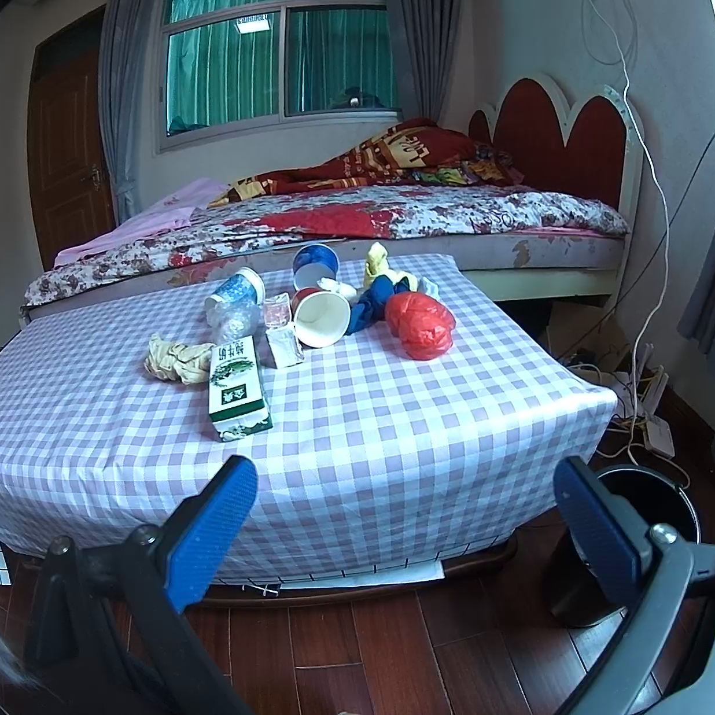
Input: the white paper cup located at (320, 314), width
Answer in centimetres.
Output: 7.0 centimetres
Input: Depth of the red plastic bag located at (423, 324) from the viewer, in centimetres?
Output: 40.3 centimetres
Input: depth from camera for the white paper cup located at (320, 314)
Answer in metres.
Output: 0.425 metres
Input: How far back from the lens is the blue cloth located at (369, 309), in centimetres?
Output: 47.5 centimetres
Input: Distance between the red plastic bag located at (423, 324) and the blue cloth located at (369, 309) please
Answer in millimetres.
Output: 104 millimetres
